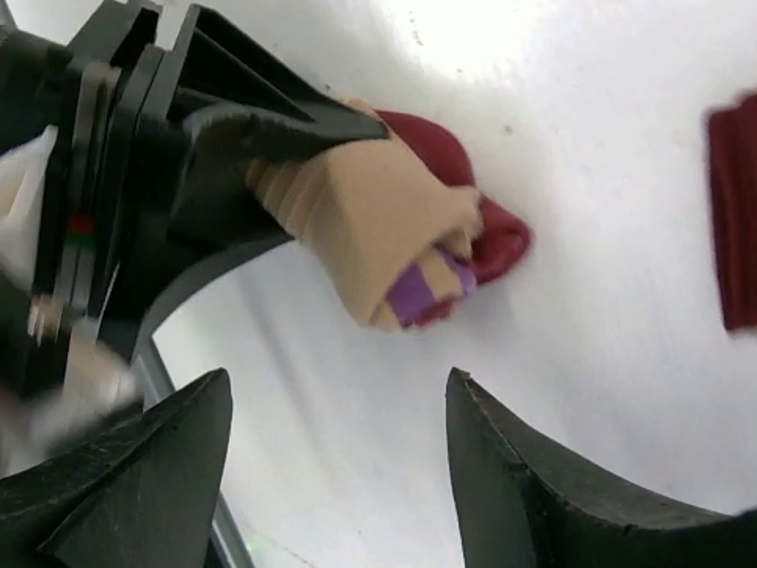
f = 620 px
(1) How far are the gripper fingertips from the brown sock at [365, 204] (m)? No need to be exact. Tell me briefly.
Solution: The distance from the fingertips to the brown sock at [365, 204] is 0.07 m.
